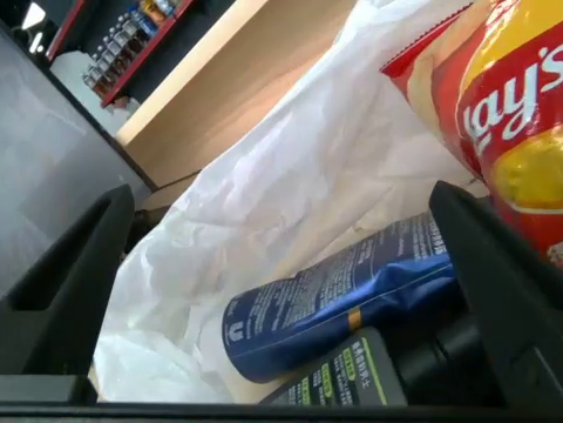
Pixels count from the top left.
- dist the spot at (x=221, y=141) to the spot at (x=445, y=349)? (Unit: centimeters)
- 42.5 cm
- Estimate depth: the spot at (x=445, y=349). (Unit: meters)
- 0.133 m
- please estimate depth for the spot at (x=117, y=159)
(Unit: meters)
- 0.425 m
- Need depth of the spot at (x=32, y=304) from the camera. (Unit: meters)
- 0.075 m
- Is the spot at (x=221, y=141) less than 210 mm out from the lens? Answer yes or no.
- no
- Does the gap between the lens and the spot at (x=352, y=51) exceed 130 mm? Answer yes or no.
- yes
